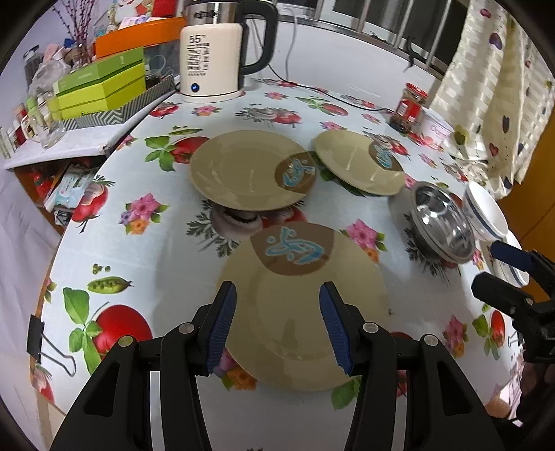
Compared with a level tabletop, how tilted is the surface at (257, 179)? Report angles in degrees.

2

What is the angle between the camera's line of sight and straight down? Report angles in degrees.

37

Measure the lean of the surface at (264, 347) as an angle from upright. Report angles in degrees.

70

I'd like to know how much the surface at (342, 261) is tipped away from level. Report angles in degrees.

17

